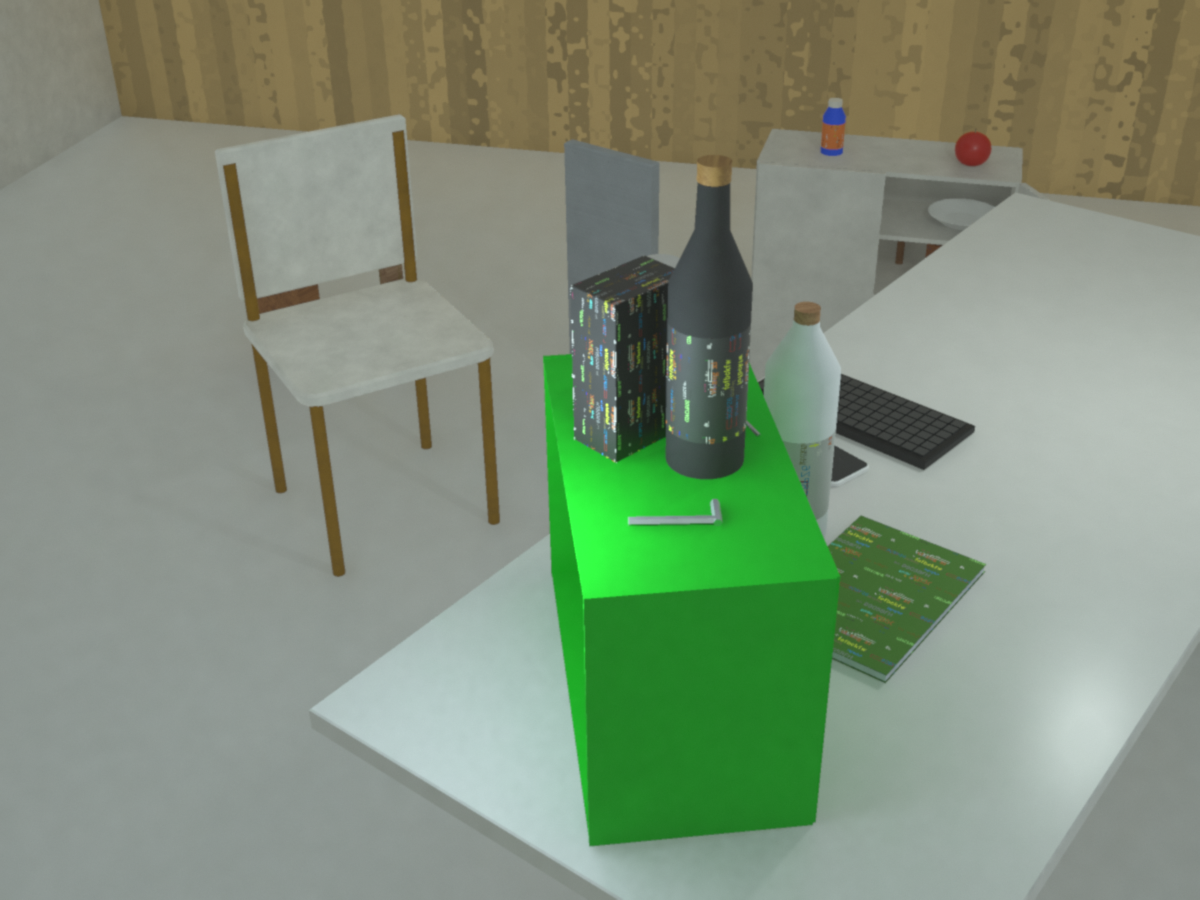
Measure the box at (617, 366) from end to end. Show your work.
True size ≈ 18.7 cm
Endpoints: (612, 460), (623, 264)
Size in pixels = √((623 − 612)² + (460 − 264)²) = 196 px
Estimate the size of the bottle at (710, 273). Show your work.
True size ≈ 30.7 cm
Endpoints: (706, 479), (713, 155)
Size in pixels = √((713 − 706)² + (479 − 155)²) = 324 px
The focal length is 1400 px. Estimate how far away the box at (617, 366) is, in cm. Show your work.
Depth = focal length × true size / size in pixels = 1400 × 18.7 / 196 = 133.6 cm
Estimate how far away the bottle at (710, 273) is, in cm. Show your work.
Depth = focal length × true size / size in pixels = 1400 × 30.7 / 324 = 132.7 cm
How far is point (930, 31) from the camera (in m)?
4.70
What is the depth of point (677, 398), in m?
1.29
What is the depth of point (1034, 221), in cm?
258.0
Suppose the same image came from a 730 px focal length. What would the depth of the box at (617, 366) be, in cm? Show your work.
Depth = focal length × true size / size in pixels = 730 × 18.7 / 196 = 69.6 cm
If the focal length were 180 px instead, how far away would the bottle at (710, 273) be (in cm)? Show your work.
Depth = focal length × true size / size in pixels = 180 × 30.7 / 324 = 17.1 cm
